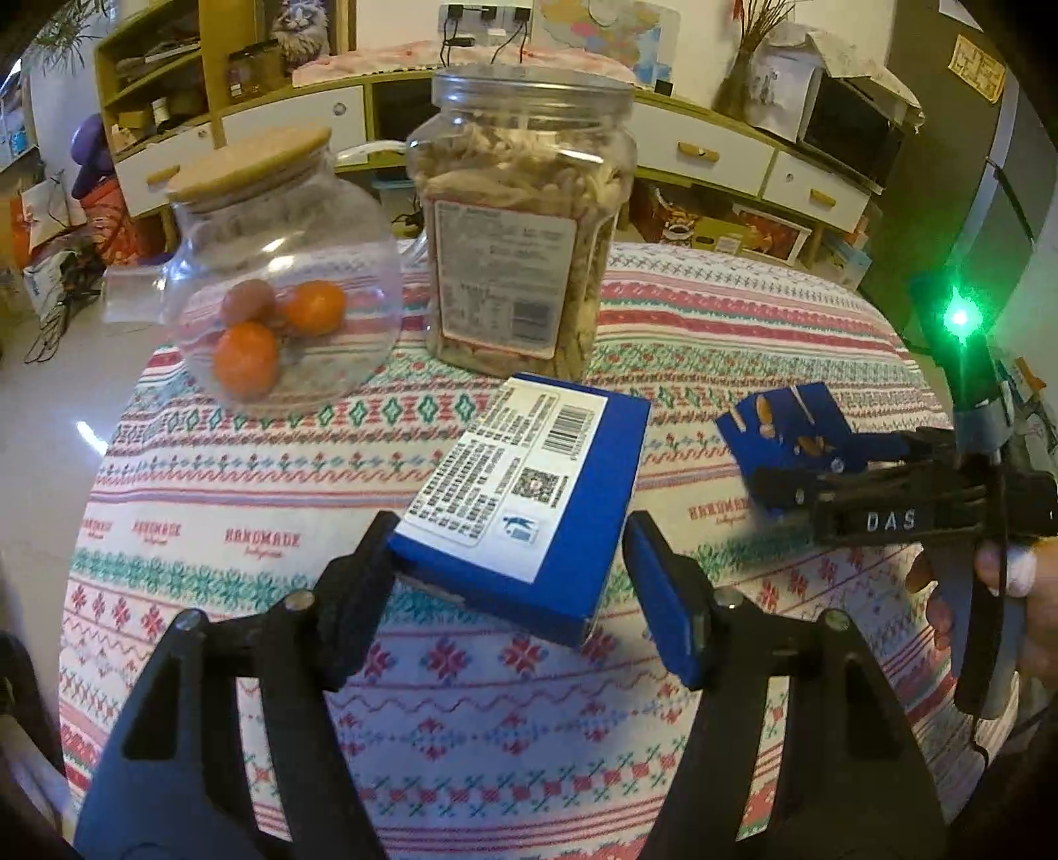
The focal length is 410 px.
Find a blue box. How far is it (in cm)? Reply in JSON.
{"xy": [529, 502], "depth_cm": 10.8}
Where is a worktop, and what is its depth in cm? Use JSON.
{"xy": [217, 530], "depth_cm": 14.5}
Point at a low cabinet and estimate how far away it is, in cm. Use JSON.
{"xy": [701, 152], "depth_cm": 75.9}
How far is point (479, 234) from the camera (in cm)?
14.8
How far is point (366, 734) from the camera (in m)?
0.105
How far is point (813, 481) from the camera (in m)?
0.133
